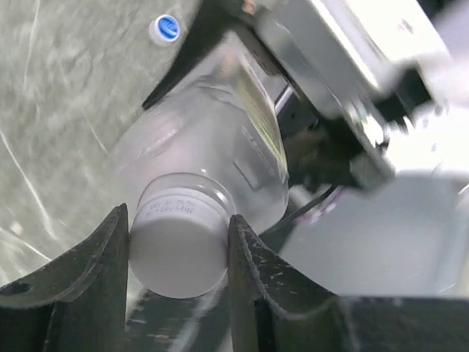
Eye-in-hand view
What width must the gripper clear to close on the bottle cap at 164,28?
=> 3.4 cm
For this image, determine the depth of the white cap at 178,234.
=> 11.5 cm
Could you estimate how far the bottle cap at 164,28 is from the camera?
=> 41.4 cm
